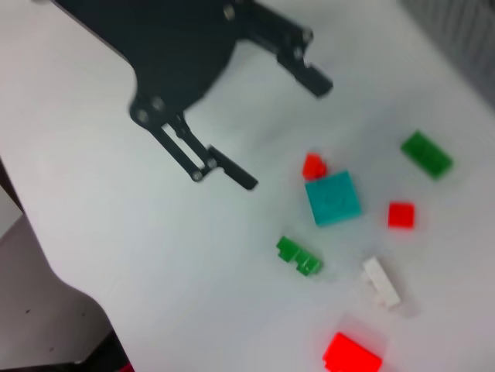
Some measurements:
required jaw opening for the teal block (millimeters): 32
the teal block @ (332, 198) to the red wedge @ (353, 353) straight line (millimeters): 99
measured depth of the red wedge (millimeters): 289
